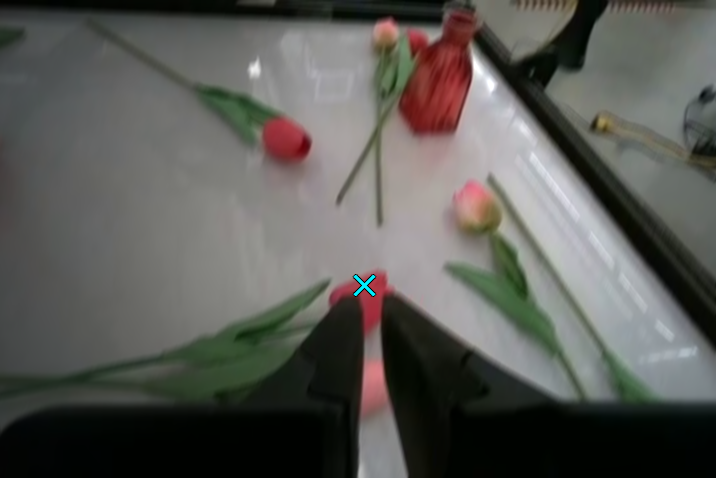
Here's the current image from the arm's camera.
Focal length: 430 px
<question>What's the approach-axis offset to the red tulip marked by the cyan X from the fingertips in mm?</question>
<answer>165</answer>
